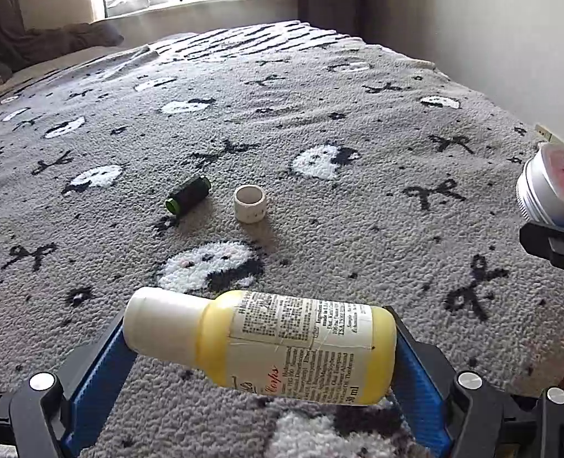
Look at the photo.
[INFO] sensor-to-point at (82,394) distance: 6.4 cm
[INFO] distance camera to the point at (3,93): 88.6 cm
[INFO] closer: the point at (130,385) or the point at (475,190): the point at (130,385)
